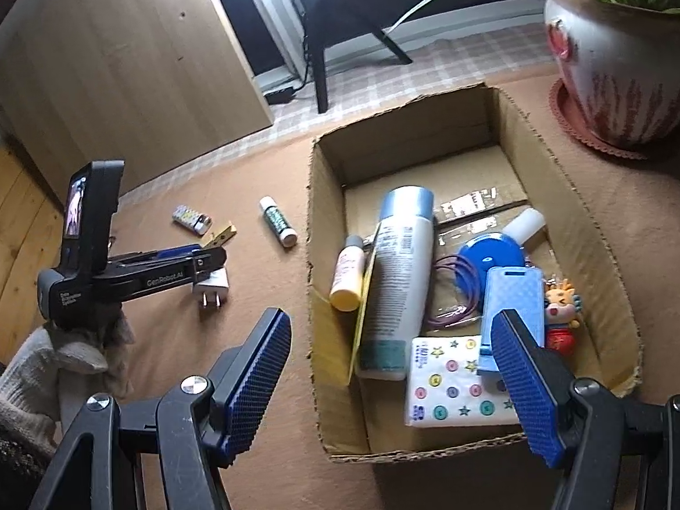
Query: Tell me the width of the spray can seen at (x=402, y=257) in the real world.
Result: 3.8 cm
